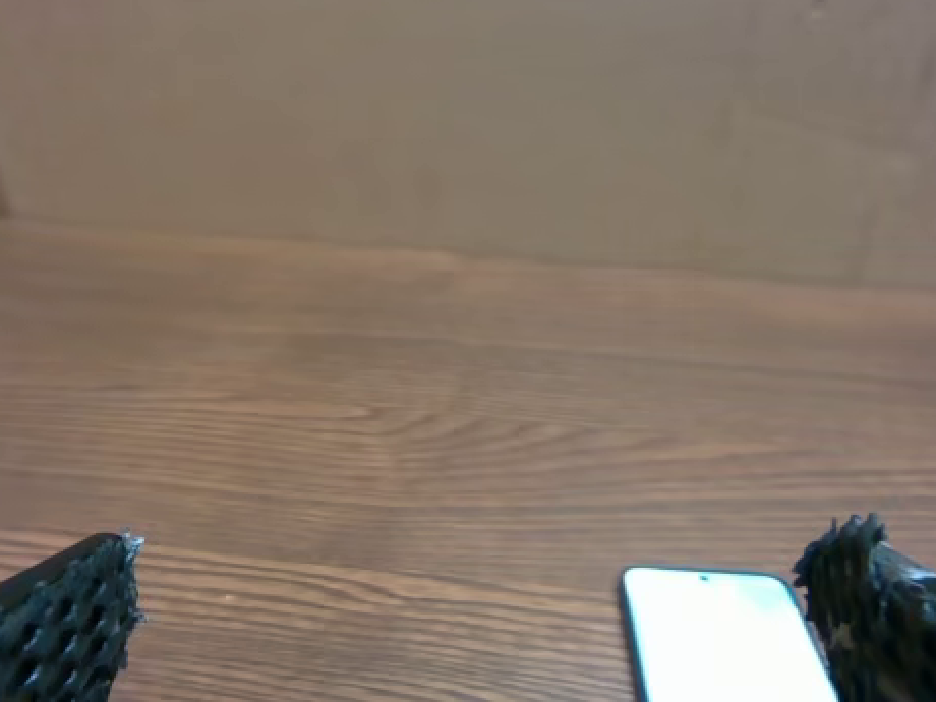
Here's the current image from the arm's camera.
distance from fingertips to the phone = 22.9 cm
